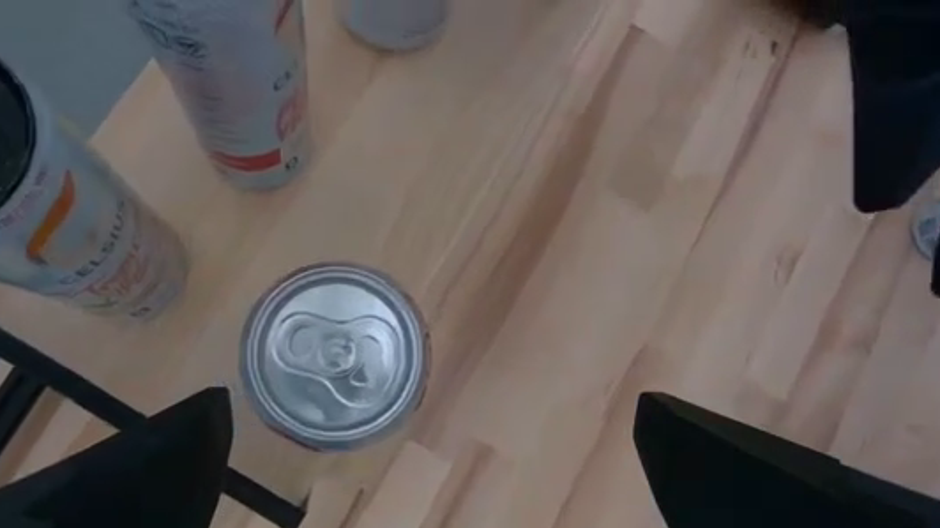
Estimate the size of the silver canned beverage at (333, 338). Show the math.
Physical size ≈ 5.8 cm
Endpoints: (333, 264), (333, 449)
Size in pixels = 449 - 264 = 185 px
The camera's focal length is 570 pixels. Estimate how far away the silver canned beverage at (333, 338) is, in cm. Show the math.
Depth = focal length · physical size / size in pixels = 570 · 5.8 / 185 = 17.9 cm
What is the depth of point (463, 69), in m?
0.33
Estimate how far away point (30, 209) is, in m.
0.15
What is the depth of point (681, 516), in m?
0.10
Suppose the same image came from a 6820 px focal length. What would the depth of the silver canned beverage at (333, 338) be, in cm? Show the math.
Depth = focal length · physical size / size in pixels = 6820 · 5.8 / 185 = 213.8 cm
